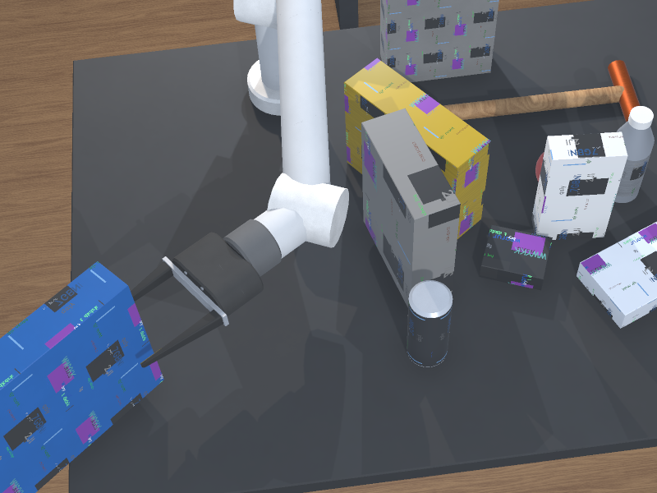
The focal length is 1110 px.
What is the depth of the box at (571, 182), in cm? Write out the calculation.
Actual size ≈ 10.2 cm
Edges: (539, 176), (616, 191)
Apparent size = √((616 - 539)² + (191 - 176)²) = 78 px
Depth = focal length × actual size / apparent size = 1110 × 10.2 / 78 = 145.2 cm
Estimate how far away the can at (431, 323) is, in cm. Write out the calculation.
Actual size ≈ 5.1 cm
Edges: (407, 322), (449, 324)
Apparent size = √((449 - 407)² + (324 - 322)²) = 42 px
Depth = focal length × actual size / apparent size = 1110 × 5.1 / 42 = 134.8 cm
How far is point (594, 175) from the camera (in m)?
1.42
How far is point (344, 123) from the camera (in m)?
1.67
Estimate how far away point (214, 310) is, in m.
1.34
